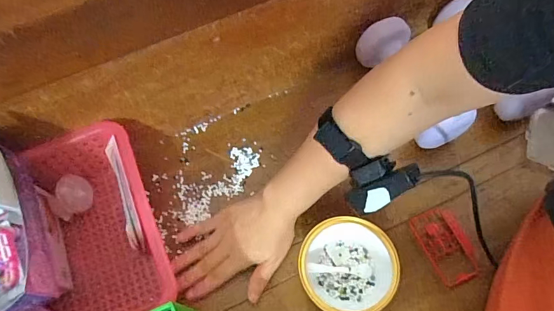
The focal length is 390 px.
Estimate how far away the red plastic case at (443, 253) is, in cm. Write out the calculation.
Edge pixels: (426, 211), (467, 281)
Real size ≈ 9.4 cm
Size in pixels = √((467 − 426)² + (281 − 211)²) = 81 px
Depth = focal length × real size / size in pixels = 390 × 9.4 / 81 = 45.3 cm
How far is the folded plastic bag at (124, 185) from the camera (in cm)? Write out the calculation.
Edge pixels: (109, 139), (139, 248)
Real size ≈ 12.9 cm
Size in pixels = √((139 − 109)² + (248 − 139)²) = 113 px
Depth = focal length × real size / size in pixels = 390 × 12.9 / 113 = 44.5 cm
